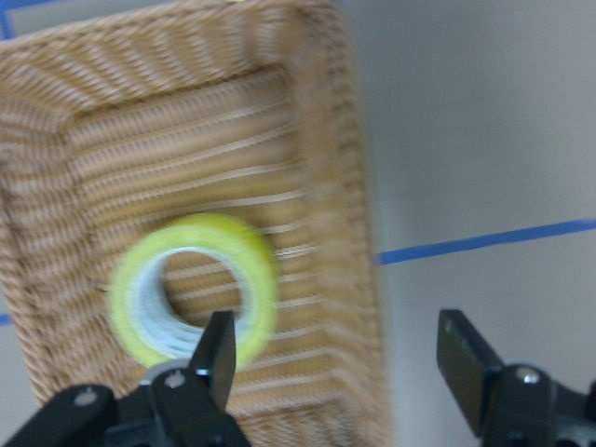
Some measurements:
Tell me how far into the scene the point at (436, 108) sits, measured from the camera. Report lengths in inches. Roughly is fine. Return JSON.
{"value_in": 12}
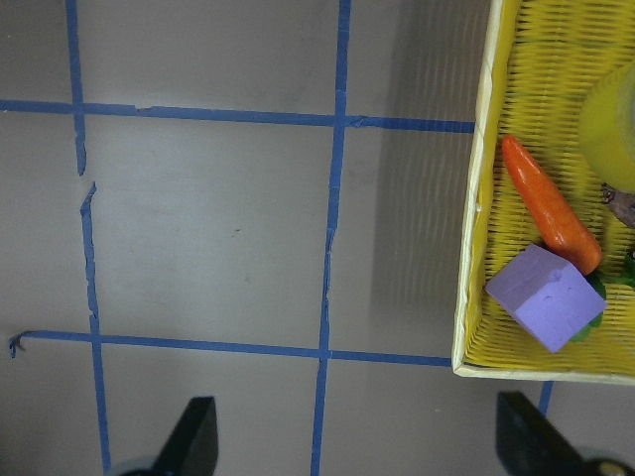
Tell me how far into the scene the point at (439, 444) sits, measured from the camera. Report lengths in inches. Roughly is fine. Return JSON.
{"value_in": 20}
